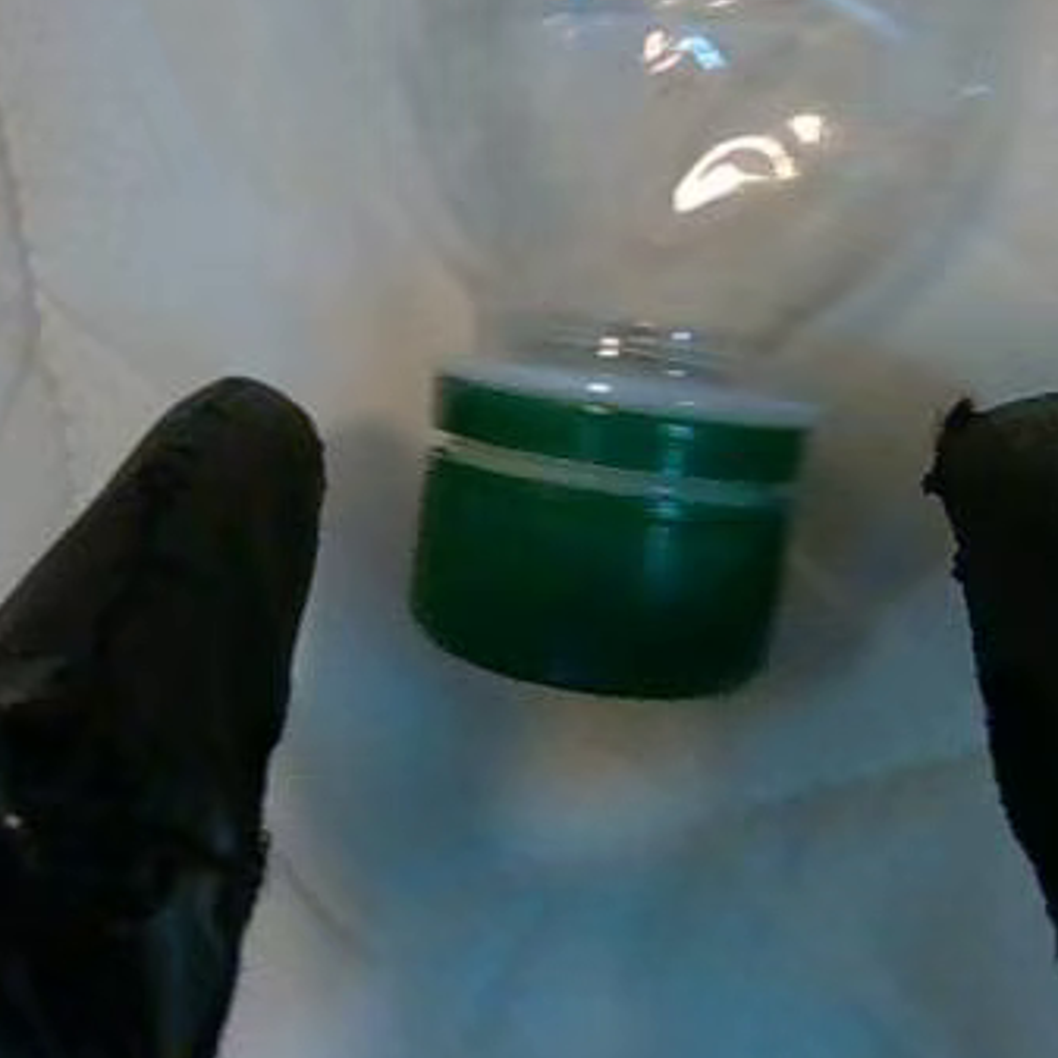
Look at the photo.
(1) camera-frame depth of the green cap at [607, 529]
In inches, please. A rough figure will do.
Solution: 4 in.
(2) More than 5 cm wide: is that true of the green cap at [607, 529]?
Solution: No.
